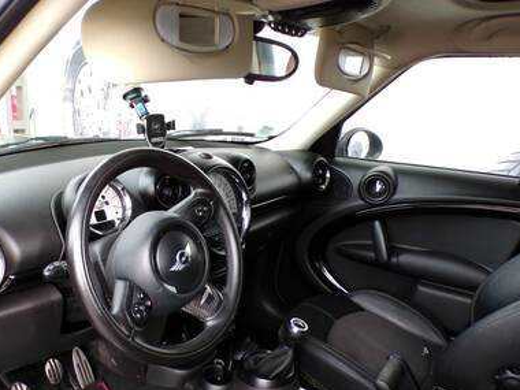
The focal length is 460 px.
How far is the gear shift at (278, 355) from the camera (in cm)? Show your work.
Opposite edges: (246, 373), (306, 322)
Actual span ≈ 20.4 cm
Span in pixels = sqrt((306 - 246)^2 + (373 - 322)^2) = 79 px
Distance from the camera = focal length * actual span / span in pixels = 460 * 20.4 / 79 = 118.8 cm
